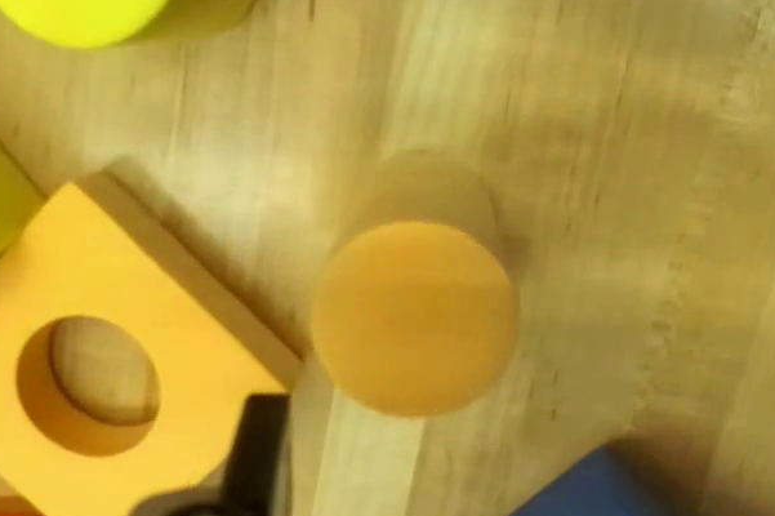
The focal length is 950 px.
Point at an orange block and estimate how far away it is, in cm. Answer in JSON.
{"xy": [97, 265], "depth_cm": 23.1}
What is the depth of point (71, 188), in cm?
22.6
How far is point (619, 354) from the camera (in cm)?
25.0
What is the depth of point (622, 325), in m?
0.25
